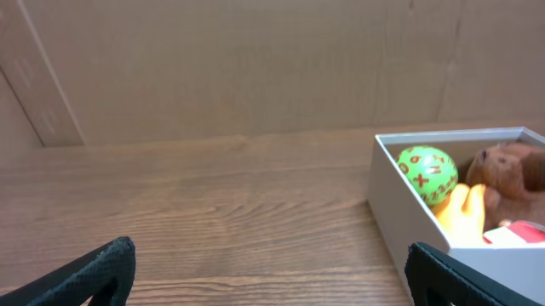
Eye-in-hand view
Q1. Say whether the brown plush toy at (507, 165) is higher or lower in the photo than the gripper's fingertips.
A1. higher

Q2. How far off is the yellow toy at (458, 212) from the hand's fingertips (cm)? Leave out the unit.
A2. 26.2

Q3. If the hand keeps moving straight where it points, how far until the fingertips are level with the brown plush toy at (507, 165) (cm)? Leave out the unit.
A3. 17.6

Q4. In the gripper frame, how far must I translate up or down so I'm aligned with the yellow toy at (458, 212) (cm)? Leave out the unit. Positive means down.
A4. 10.3

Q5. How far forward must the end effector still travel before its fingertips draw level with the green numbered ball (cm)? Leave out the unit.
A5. 17.6

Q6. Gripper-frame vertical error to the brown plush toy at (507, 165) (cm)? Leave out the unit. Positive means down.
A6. 6.1

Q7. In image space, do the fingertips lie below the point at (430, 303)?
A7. no

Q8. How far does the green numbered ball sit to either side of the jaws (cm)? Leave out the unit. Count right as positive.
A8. 15.7

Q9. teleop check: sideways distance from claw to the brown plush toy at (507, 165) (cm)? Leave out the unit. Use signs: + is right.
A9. 24.0

